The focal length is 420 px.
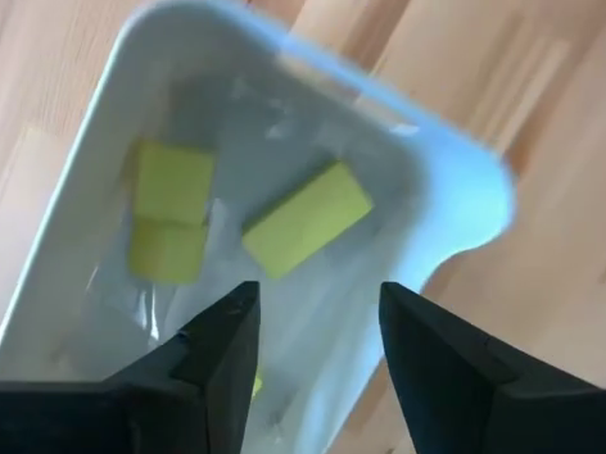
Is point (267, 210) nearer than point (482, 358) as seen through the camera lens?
No

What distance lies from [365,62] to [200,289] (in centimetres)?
14.1

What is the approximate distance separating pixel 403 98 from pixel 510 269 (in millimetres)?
122

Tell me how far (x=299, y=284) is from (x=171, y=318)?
7.1 cm

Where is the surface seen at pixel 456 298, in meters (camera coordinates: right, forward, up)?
(0.090, 0.247, -0.042)

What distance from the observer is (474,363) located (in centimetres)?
6.6

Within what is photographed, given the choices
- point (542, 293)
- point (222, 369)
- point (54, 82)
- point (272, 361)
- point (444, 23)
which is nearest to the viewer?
point (222, 369)

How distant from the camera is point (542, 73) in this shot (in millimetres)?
223

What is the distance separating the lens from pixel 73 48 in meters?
0.179

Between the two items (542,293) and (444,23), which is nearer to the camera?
(444,23)

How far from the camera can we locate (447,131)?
138 mm

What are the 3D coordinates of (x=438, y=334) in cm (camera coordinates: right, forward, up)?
(2.5, 7.6, -2.0)

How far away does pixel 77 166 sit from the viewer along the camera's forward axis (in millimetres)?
125

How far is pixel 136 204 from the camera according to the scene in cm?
16.9

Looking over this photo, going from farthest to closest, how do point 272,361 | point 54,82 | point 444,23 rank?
1. point 272,361
2. point 444,23
3. point 54,82

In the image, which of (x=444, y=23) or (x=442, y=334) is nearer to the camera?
(x=442, y=334)

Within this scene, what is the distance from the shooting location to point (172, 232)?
0.587ft

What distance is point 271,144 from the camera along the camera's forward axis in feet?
0.672

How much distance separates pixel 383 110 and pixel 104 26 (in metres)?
0.135

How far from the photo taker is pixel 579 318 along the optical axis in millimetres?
268

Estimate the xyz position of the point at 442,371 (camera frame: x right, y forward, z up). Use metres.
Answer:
(0.025, 0.074, -0.026)

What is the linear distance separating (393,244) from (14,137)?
193 millimetres
